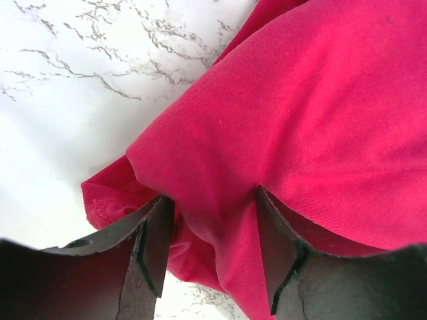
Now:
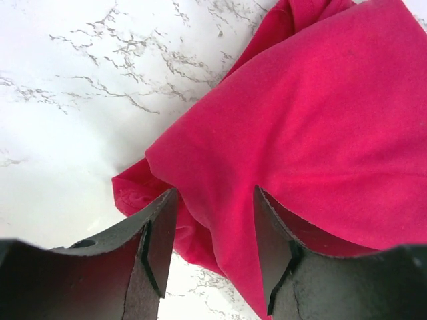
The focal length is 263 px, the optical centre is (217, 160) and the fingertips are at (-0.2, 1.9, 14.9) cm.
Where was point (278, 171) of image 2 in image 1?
[295, 169]
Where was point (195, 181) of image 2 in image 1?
[194, 185]
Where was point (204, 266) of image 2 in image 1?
[200, 282]
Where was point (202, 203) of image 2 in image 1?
[203, 214]
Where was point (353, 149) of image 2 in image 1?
[386, 141]
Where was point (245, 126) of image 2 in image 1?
[260, 114]
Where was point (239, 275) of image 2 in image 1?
[246, 295]
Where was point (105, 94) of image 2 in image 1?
[66, 74]
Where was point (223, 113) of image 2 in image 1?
[232, 98]
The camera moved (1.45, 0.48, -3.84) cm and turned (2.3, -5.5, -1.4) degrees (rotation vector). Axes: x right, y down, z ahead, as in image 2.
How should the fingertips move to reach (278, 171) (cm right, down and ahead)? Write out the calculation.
Same point in image 1: (295, 169)
Lens distortion: small
Corrected for the turn = (295, 169) rotated by (-2.3, 5.5, 1.4) degrees = (323, 182)
Disparity in x = 323 − 278 = 45 px
Pixels from centre = 323 − 217 = 106 px
Depth = (focal length × move right − pixels from centre × move ahead) / disparity = (263 × 1.45 − 106 × (-3.84)) / 45 = (381.35 − (-407.04)) / 45 = 788.39 / 45 = 17.5 cm
Right of the camera = (x − centre x) × depth / focal length = (278 − 217) × 17.5 / 263 = 4.1 cm
Down from the camera = (y − centre y) × depth / focal length = (171 − 160) × 17.5 / 263 = 0.7 cm
From the fingertips = (right, down, depth) − fingertips = (4.1, 0.7, 17.5) − (-0.2, 1.9, 14.9) = (4.3, -1.2, 2.6) cm
Is that point where the fingertips would close? no
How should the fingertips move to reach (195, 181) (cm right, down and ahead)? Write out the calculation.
Same point in image 1: (194, 185)
Lens distortion: small
Corrected for the turn = (194, 185) rotated by (-2.3, 5.5, 1.4) degrees = (219, 195)
Disparity in x = 219 − 195 = 24 px
Pixels from centre = 219 − 217 = 2 px
Depth = (focal length × move right − pixels from centre × move ahead) / disparity = (263 × 1.45 − 2 × (-3.84)) / 24 = (381.35 − (-7.68)) / 24 = 389.03 / 24 = 16.2 cm
Right of the camera = (x − centre x) × depth / focal length = (195 − 217) × 16.2 / 263 = -1.4 cm
Down from the camera = (y − centre y) × depth / focal length = (181 − 160) × 16.2 / 263 = 1.3 cm
From the fingertips = (right, down, depth) − fingertips = (-1.4, 1.3, 16.2) − (-0.2, 1.9, 14.9) = (-1.2, -0.6, 1.3) cm
Is that point where the fingertips would close? maybe
